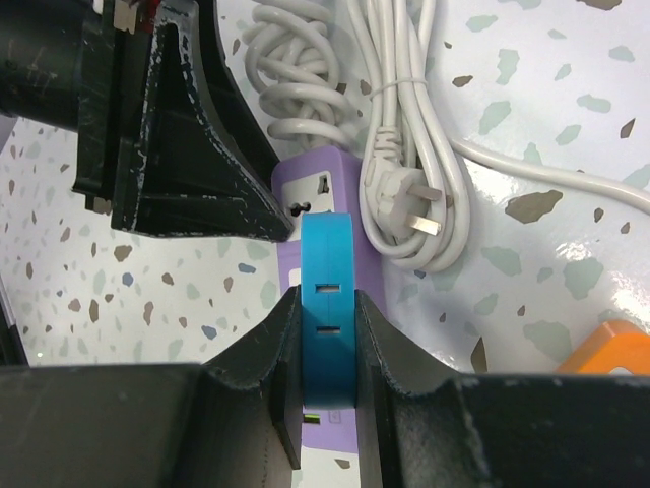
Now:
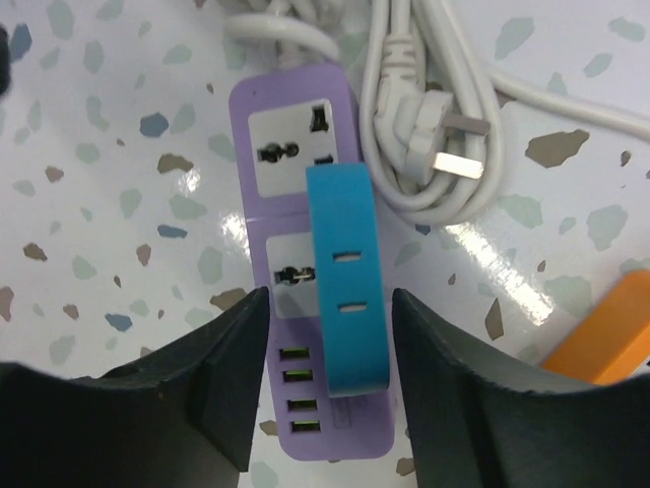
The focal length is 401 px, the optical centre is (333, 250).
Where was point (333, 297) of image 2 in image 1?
moved
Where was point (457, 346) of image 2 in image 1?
on the gripper
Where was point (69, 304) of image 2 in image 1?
[182, 317]
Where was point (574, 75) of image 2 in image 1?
[547, 144]
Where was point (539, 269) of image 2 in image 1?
[519, 314]
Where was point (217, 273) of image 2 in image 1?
[272, 301]
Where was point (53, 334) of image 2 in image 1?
[171, 337]
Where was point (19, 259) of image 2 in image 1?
[159, 283]
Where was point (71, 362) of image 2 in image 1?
[179, 358]
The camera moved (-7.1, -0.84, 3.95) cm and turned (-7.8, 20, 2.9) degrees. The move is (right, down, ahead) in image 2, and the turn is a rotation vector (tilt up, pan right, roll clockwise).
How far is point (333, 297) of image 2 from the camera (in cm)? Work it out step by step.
Same point in image 1: it moved, so can't triangulate
Depth by eye ≈ 9.9 cm
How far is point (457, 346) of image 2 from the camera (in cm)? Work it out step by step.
Same point in image 1: it moves with the camera, so can't triangulate
Depth by eye ≈ 9.0 cm
